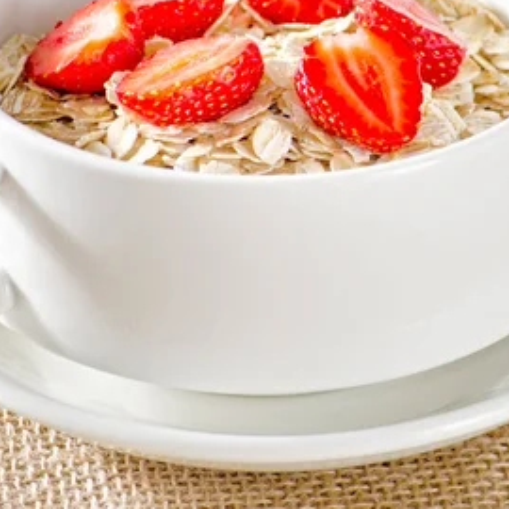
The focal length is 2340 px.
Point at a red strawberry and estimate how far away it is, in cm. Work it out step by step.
Position in the image: (193, 80)
Edge pixels: (119, 100), (262, 63)
Size in the image = √((262 − 119)² + (100 − 63)²) = 148 px
Actual size ≈ 2.6 cm
Depth = focal length × actual size / size in the image = 2340 × 2.6 / 148 = 41.1 cm
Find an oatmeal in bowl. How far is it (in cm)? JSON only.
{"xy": [276, 66], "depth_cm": 42.6}
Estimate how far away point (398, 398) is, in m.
0.418
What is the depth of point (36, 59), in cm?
43.2
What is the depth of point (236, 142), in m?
0.410
